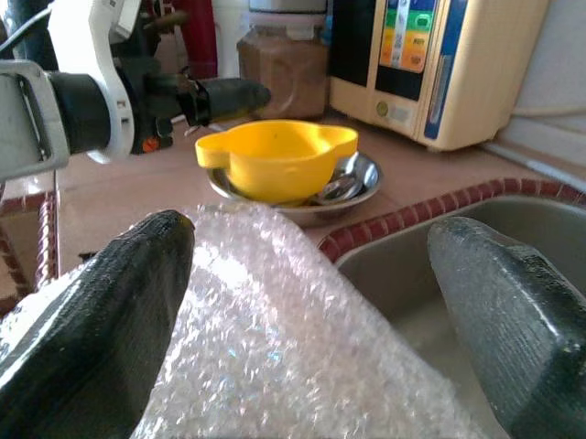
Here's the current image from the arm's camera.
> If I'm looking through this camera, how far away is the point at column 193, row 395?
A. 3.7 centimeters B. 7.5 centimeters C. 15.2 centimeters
C
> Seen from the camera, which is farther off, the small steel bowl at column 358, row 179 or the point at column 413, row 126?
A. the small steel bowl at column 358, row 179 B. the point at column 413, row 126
B
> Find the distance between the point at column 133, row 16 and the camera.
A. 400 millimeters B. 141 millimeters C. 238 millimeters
C
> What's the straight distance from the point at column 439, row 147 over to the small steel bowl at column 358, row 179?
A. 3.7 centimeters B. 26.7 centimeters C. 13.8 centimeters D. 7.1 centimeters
C
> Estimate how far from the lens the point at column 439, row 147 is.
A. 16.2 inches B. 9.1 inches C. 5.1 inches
A
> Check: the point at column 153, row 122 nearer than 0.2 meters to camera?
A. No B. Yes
A
